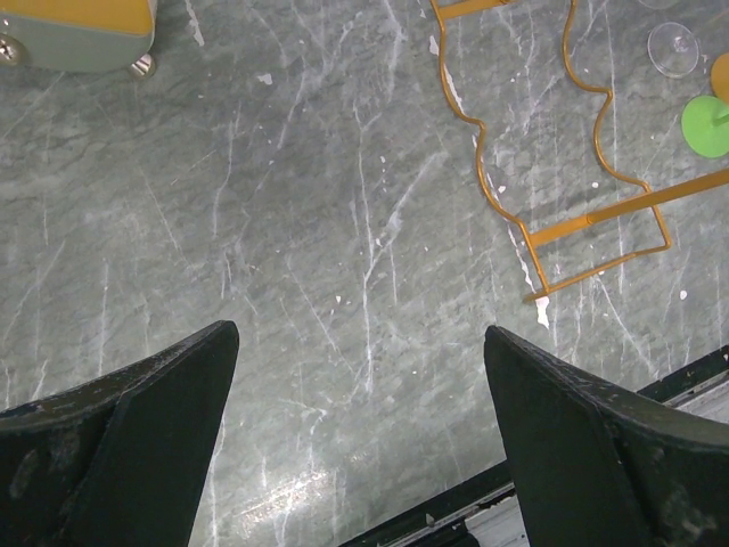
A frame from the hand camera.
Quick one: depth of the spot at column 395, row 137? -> 445 mm.
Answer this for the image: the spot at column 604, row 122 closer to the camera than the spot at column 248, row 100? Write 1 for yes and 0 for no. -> 0
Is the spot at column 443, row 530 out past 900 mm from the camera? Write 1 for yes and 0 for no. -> 0
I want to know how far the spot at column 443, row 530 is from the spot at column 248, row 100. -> 450 mm.
